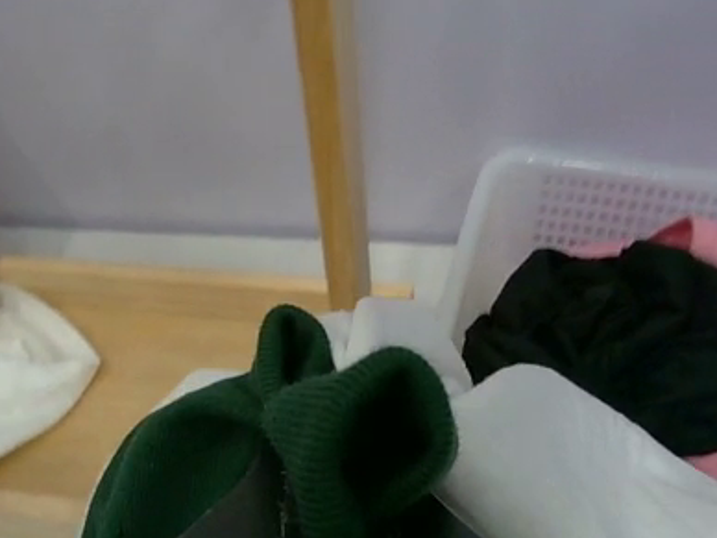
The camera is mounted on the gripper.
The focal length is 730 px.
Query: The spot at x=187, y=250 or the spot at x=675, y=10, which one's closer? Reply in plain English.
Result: Between the spot at x=187, y=250 and the spot at x=675, y=10, the nearer to the camera turns out to be the spot at x=675, y=10.
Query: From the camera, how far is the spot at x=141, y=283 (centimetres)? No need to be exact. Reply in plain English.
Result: The depth of the spot at x=141, y=283 is 63 centimetres.
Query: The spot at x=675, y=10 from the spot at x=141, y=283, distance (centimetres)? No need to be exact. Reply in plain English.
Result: The 3D distance between the spot at x=675, y=10 and the spot at x=141, y=283 comes to 46 centimetres.
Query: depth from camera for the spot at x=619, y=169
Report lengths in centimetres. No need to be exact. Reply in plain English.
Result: The spot at x=619, y=169 lies at roughly 61 centimetres from the camera.
